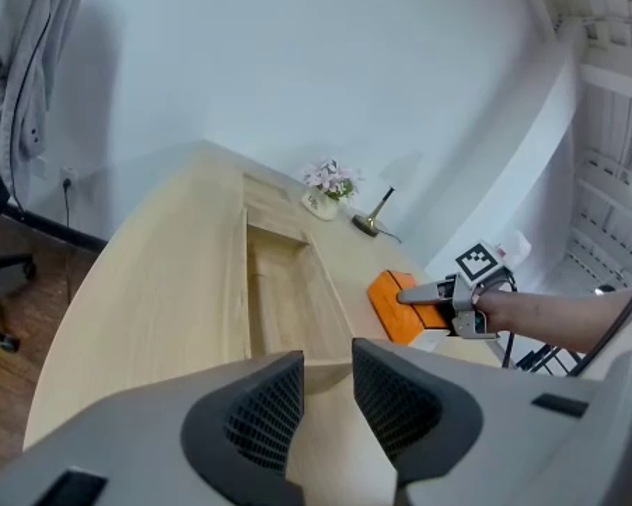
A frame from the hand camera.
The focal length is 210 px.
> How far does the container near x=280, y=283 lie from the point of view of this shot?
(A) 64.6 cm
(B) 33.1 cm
(B)
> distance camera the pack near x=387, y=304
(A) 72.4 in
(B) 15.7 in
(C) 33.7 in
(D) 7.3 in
(B)
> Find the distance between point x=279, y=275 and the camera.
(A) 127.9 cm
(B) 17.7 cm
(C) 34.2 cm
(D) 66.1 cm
(C)
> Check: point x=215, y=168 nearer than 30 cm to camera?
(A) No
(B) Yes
(A)
